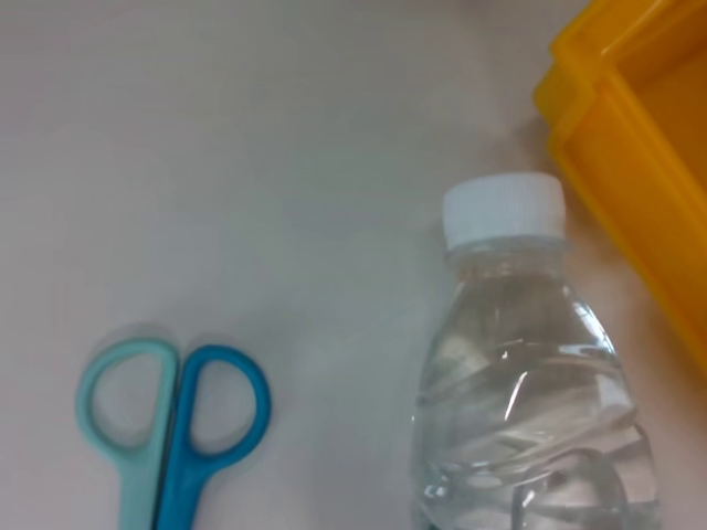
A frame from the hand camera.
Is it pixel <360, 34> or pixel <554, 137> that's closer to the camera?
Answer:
pixel <554, 137>
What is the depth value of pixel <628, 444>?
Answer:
about 7.2 inches
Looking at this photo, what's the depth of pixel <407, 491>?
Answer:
about 7.7 inches
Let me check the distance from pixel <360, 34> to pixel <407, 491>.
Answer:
about 5.7 inches
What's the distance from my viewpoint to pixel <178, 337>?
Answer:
about 7.8 inches
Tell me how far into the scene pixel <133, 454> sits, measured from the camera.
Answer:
about 7.5 inches
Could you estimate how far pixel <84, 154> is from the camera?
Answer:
about 8.1 inches
